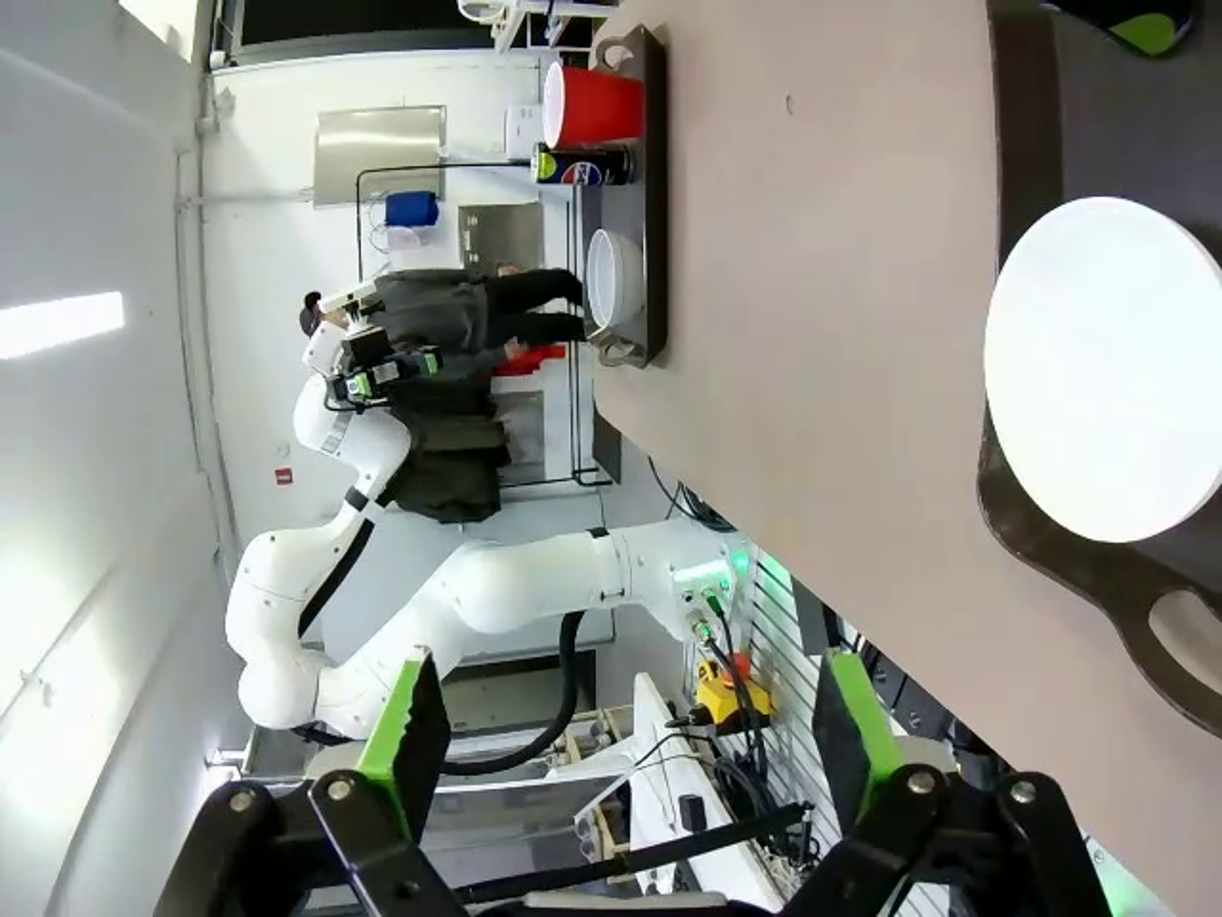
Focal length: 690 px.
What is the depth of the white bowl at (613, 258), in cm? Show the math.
Real span ≈ 10.3 cm
Opposite edges: (615, 234), (615, 325)
Span in the image = 325 − 234 = 91 px
Depth = focal length × real span / span in the image = 690 × 10.3 / 91 = 78.1 cm
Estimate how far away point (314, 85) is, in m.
4.041
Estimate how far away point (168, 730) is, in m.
2.860
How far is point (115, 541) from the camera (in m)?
2.692
